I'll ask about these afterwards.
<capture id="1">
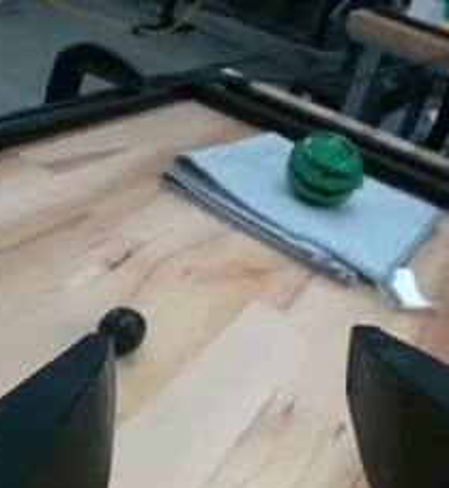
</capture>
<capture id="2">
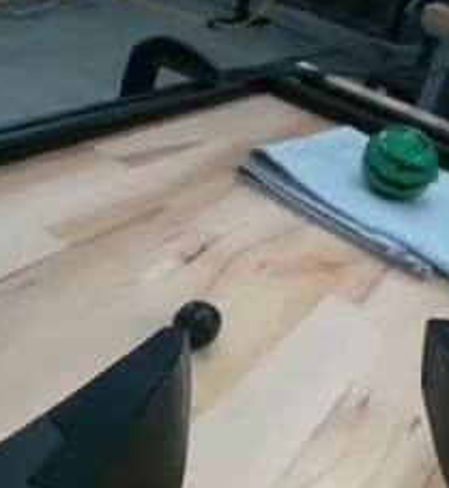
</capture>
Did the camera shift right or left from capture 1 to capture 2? left
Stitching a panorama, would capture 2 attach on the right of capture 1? no
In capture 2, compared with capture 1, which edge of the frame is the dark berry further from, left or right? left
